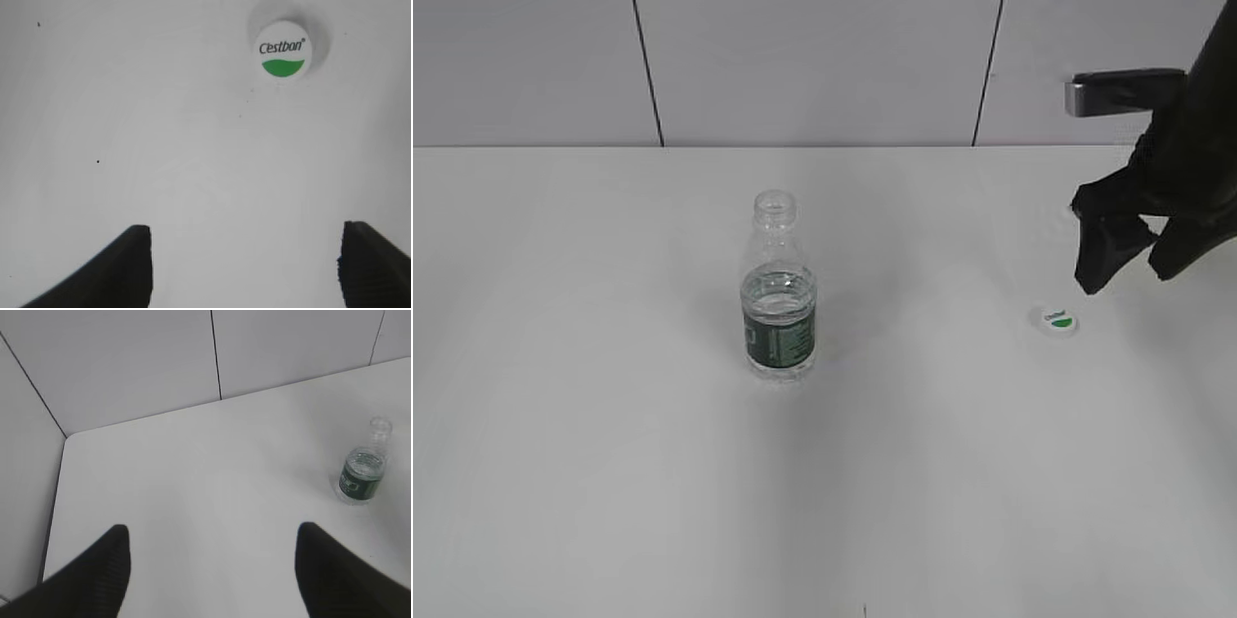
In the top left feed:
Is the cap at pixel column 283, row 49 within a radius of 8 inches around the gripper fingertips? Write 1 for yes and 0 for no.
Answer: 1
